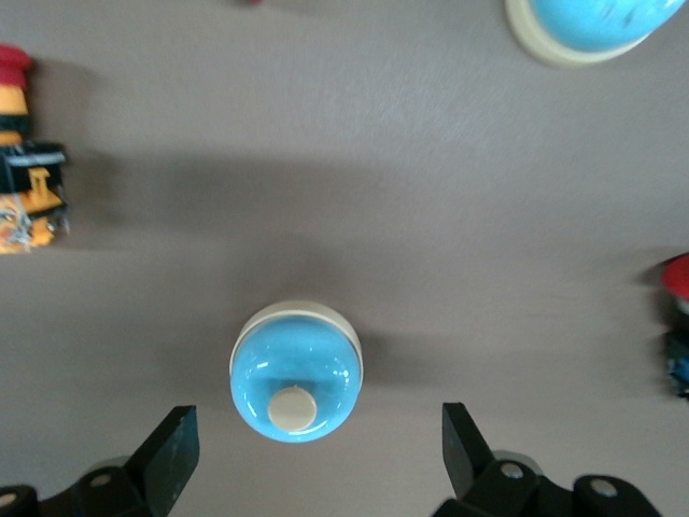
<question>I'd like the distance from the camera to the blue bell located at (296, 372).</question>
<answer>6.8 in.</answer>
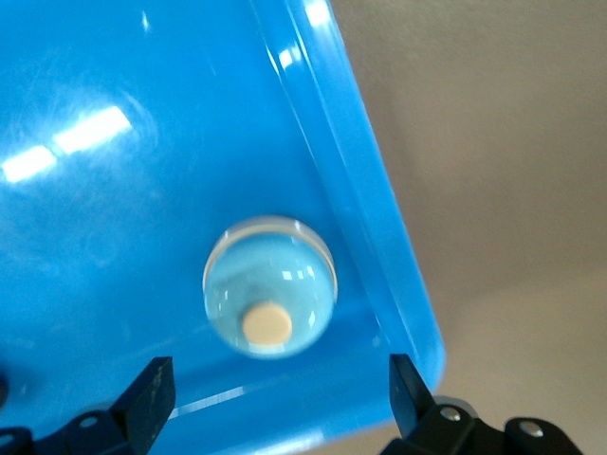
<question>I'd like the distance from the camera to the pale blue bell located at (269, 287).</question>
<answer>5.8 in.</answer>
